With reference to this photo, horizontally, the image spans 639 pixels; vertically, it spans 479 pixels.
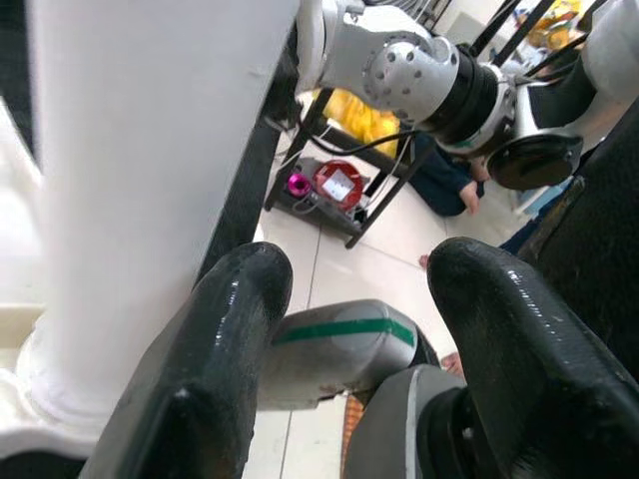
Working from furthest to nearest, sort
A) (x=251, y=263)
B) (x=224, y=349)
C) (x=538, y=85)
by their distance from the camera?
(x=538, y=85)
(x=251, y=263)
(x=224, y=349)

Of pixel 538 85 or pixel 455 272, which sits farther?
pixel 538 85

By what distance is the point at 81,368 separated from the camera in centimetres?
13.4

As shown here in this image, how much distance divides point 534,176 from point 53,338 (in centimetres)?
32.1

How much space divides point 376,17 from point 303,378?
1.119ft

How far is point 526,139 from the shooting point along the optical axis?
29.2 centimetres

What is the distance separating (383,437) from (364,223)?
1.019 metres

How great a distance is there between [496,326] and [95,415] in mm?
138

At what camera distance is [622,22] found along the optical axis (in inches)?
9.76

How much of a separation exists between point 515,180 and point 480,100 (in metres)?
0.083

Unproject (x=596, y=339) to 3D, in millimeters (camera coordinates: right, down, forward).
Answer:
(41, 15, 61)

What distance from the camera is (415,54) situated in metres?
0.241

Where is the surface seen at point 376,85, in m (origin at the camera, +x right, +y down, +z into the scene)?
(0.034, -0.095, 0.252)

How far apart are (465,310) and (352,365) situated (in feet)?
1.066

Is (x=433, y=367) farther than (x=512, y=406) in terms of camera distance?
Yes

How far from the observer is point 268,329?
82mm

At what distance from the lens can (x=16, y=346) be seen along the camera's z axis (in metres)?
0.144

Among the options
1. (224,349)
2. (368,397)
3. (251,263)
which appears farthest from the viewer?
(368,397)

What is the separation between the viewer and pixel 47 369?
136mm

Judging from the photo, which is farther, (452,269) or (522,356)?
(452,269)

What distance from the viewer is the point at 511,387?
6.6 centimetres

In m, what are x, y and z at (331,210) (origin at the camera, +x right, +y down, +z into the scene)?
(0.029, -0.087, 1.263)

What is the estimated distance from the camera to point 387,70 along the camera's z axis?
0.244m
